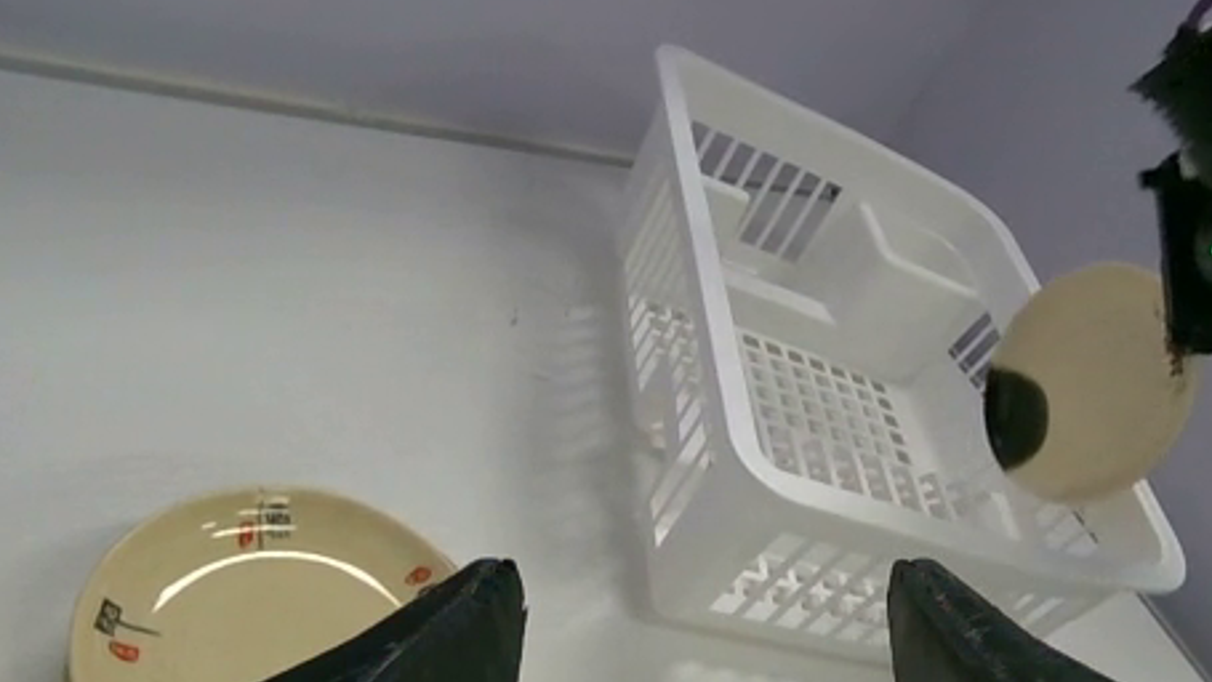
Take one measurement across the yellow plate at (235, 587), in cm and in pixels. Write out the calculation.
Real span ≈ 13.0 cm
Opposite edges: (69, 665), (384, 515)
Span in pixels = √((384 - 69)² + (665 - 515)²) = 349 px
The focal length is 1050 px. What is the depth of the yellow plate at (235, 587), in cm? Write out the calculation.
Depth = focal length · real span / span in pixels = 1050 · 13.0 / 349 = 39.1 cm
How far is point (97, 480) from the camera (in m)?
0.438
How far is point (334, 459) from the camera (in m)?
0.511
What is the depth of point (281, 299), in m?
0.563
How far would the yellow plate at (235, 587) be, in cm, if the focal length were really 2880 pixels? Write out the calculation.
Depth = focal length · real span / span in pixels = 2880 · 13.0 / 349 = 107.3 cm
